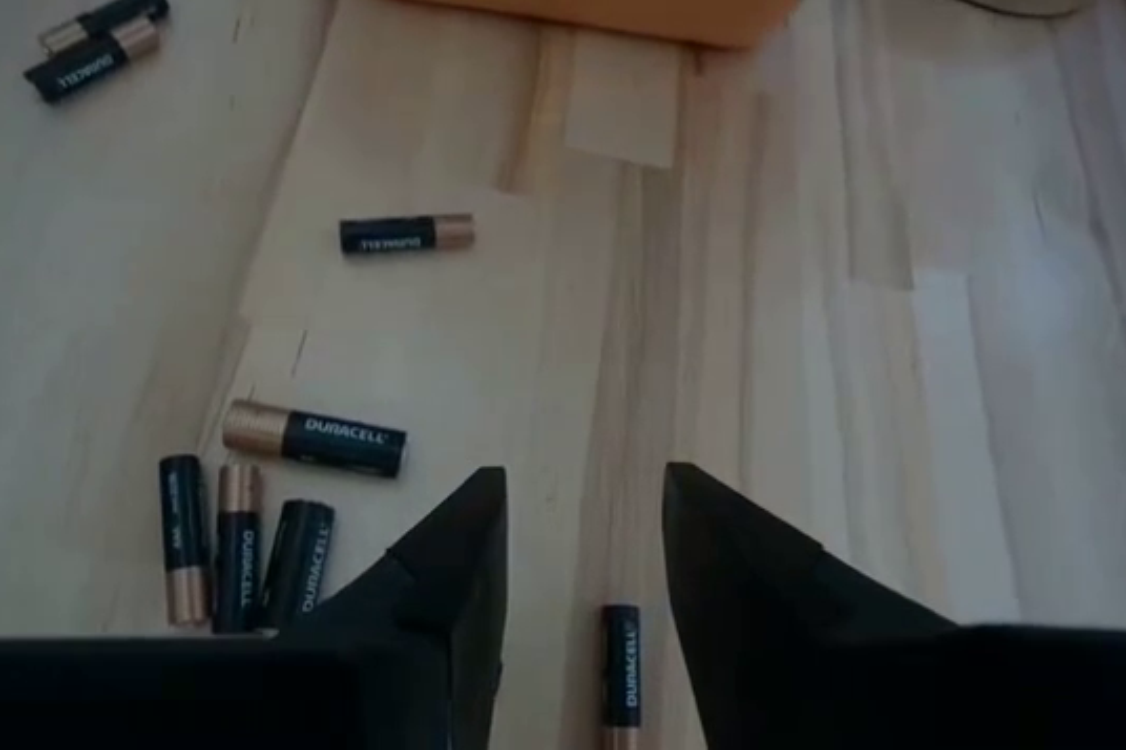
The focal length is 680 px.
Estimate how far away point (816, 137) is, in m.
0.27
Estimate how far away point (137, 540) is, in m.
0.18
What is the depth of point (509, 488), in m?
0.20
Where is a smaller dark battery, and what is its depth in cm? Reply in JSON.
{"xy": [299, 553], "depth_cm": 17.3}
